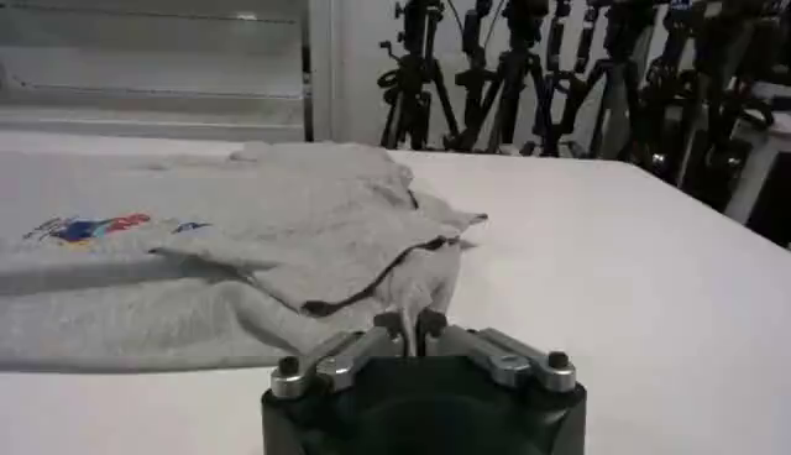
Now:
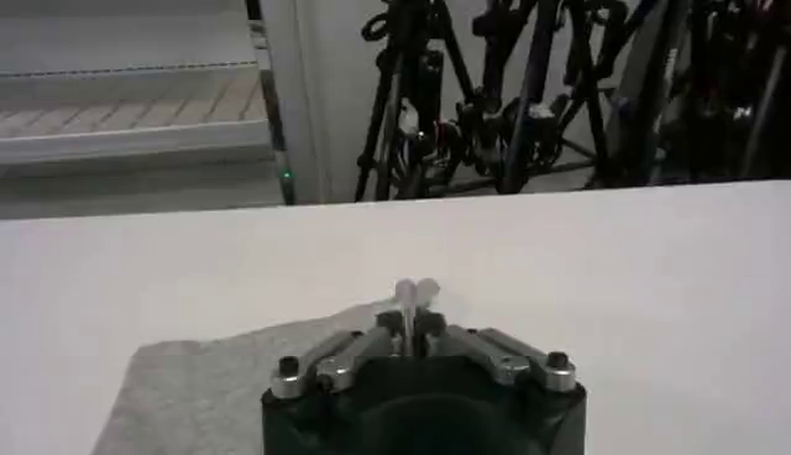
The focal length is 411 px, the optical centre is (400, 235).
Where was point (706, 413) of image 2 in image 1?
[488, 217]
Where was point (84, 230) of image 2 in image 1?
[211, 155]
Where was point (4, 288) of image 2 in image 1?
[179, 167]
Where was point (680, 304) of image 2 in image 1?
[501, 195]
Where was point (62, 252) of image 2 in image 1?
[202, 160]
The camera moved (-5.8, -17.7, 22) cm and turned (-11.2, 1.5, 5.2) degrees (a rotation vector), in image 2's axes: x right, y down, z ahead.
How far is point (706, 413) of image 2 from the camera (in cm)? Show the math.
Same point in image 1: (488, 217)
Lens distortion: small
Corrected for the turn = (488, 217) rotated by (11.2, -1.5, -5.2) degrees = (474, 127)
Shift in y = 127 - 413 = -286 px
Pixels from centre = 127 - 235 = -108 px
Depth = (focal length * move down - pixels from centre * move ahead) / shift = (411 * (-17.7) - (-108) * 22) / (-286) = (-7274.7 - (-2376)) / (-286) = -4898.7 / (-286) = 17.1 cm
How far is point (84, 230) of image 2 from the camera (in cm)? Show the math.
Same point in image 1: (211, 155)
Lens distortion: small
Corrected for the turn = (211, 155) rotated by (11.2, -1.5, -5.2) degrees = (176, 85)
Shift in y = 85 - 230 = -145 px
Pixels from centre = 85 - 235 = -150 px
Depth = (focal length * move down - pixels from centre * move ahead) / shift = (411 * (-17.7) - (-150) * 22) / (-145) = (-7274.7 - (-3300)) / (-145) = -3974.7 / (-145) = 27.4 cm
